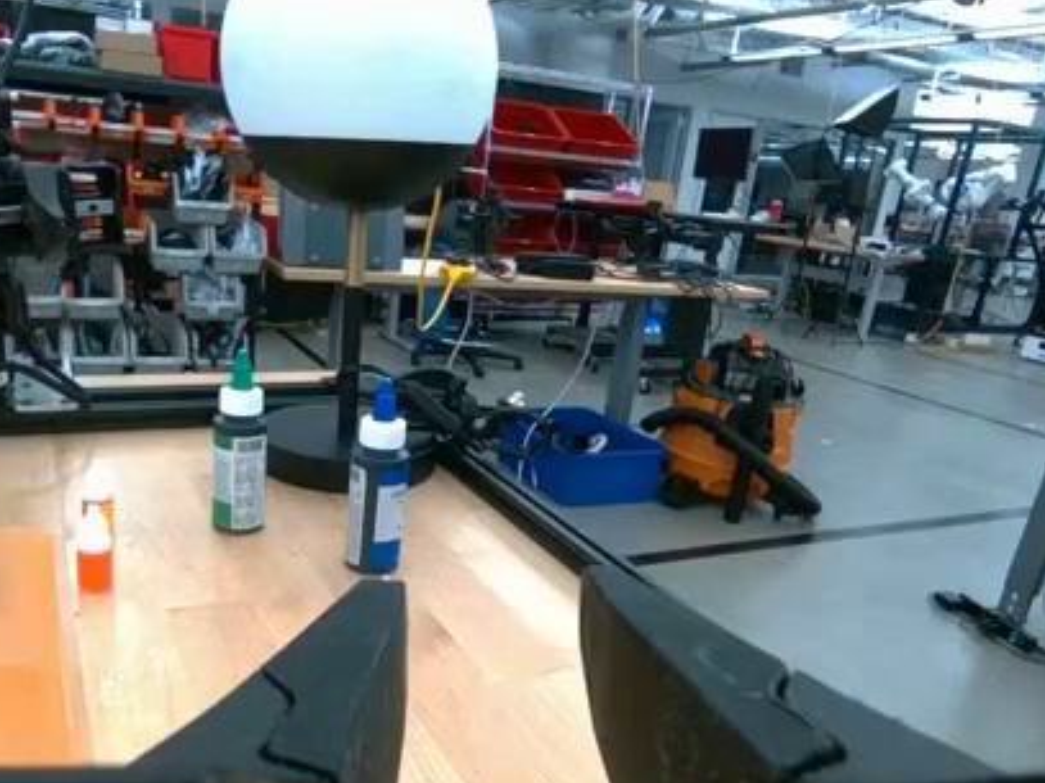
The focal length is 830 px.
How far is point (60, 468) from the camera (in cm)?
63.1
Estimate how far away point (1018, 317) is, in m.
4.917
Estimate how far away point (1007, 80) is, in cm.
483.2
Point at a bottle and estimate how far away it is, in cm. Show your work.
Pixel: (237, 427)
Opposite edges: (240, 352), (240, 532)
Size in the image = 532 − 352 = 180 px
Actual size ≈ 11.7 cm
Depth = focal length × actual size ÷ size in the image = 830 × 11.7 ÷ 180 = 54.0 cm
